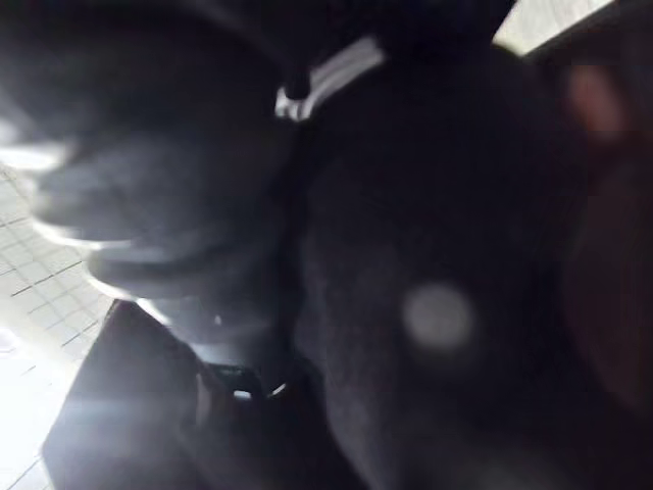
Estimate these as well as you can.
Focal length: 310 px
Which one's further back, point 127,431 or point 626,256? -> point 127,431
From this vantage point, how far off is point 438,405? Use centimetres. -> 8.9
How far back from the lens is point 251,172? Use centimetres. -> 8.9
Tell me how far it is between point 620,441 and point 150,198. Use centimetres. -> 13.6
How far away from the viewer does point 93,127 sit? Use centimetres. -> 7.0
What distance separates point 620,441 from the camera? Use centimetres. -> 7.4
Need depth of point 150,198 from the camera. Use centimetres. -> 8.5
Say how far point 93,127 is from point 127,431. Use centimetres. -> 11.4
